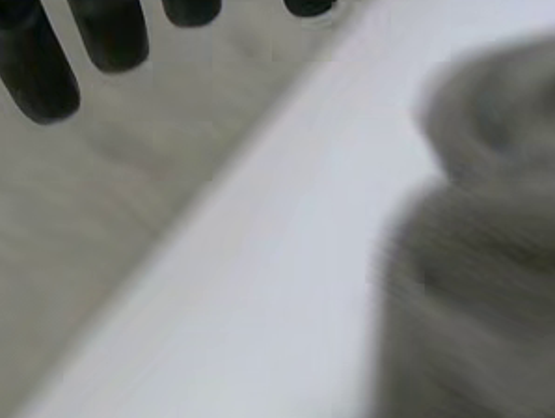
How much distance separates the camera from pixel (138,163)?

76.1 cm

